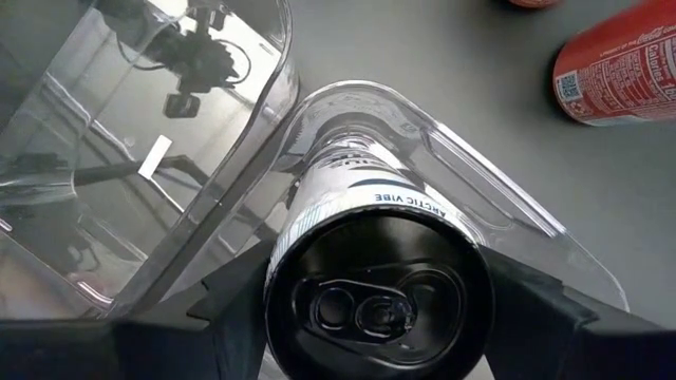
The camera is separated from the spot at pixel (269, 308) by 7.7 centimeters.
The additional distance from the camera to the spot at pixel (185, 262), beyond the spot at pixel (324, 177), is 14.6 centimeters.
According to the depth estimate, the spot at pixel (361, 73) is 23.6 centimeters from the camera.
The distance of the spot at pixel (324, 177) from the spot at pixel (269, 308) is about 4.4 centimeters.
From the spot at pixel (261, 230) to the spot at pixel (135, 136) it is 11.3 centimeters.
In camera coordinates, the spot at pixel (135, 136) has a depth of 24.4 centimeters.
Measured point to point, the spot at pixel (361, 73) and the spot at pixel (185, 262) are 18.8 centimeters apart.
